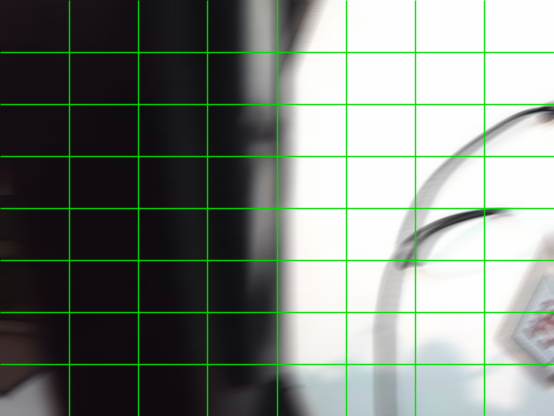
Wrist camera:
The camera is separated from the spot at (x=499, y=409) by 411 millimetres.
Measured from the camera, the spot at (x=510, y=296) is 422 millimetres away.
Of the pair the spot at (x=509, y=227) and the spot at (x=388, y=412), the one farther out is the spot at (x=388, y=412).
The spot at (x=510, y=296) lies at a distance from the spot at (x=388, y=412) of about 147 millimetres.
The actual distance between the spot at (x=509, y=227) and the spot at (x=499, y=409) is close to 116 millimetres.
